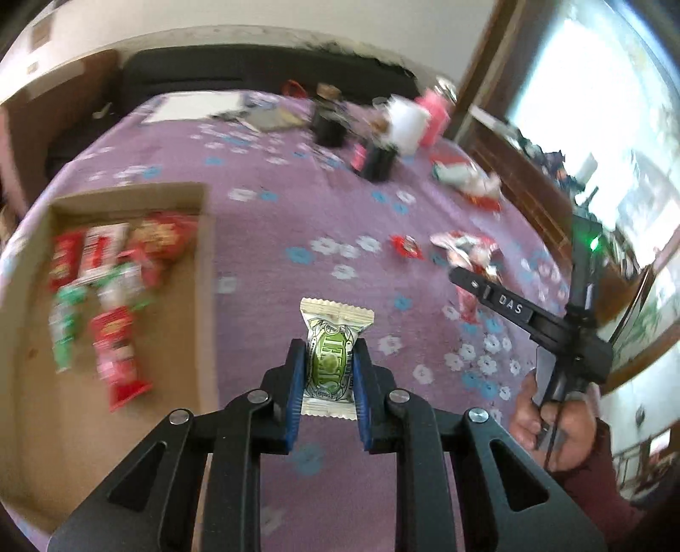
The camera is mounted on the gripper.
Which is nearer to the camera, would you say: the point at (232, 370) or the point at (294, 388)?
the point at (294, 388)
Which is nearer to the camera, would you say: the point at (113, 353) or the point at (167, 374)?
the point at (113, 353)
Which is nearer to the camera, would you say: the point at (482, 291) or the point at (265, 114)?
the point at (482, 291)
Tell me the distance from the viewpoint to the point at (242, 343). Answer in inches. No need to be exact.
7 inches
What is the Euclidean distance between the point at (113, 353) and the point at (242, 343) (inches)? No need to be exact.
4 inches
